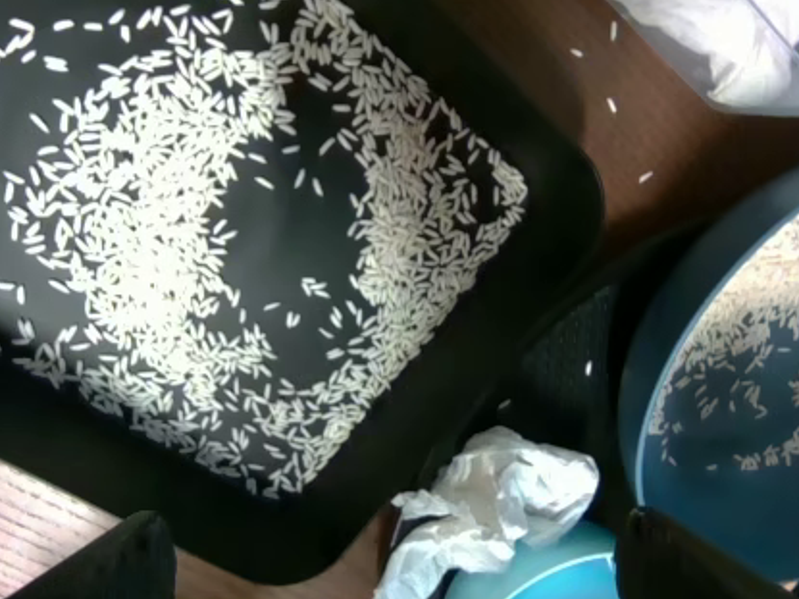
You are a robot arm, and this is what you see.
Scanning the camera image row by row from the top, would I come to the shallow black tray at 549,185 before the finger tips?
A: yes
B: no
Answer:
A
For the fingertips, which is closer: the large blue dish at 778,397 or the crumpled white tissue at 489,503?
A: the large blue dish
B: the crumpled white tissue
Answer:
B
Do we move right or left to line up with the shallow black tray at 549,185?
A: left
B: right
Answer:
B
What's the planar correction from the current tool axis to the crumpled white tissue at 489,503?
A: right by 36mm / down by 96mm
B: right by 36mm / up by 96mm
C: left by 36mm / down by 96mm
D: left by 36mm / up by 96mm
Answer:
A
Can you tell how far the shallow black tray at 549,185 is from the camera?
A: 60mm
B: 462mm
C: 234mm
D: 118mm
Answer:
C
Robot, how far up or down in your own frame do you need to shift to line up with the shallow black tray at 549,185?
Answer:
up by 15mm
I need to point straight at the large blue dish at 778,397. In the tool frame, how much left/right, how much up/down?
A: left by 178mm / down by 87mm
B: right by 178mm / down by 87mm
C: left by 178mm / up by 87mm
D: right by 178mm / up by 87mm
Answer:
B
